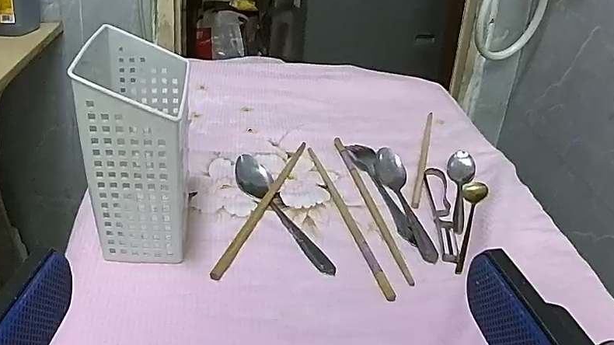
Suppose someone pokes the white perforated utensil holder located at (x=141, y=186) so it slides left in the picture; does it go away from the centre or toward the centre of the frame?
away from the centre
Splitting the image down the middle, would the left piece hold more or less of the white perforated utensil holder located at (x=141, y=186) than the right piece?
more
